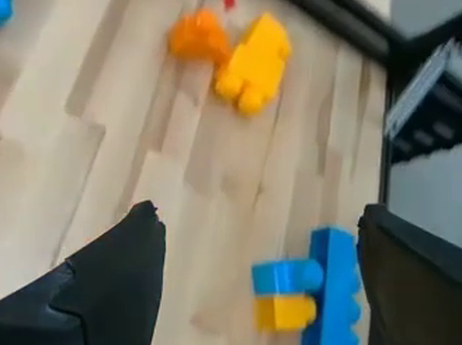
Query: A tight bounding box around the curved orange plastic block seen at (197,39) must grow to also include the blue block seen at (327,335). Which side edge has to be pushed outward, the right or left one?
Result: Right
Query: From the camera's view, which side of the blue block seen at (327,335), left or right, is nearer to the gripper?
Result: Left
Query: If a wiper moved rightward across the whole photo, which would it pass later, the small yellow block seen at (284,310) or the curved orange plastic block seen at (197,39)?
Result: The small yellow block
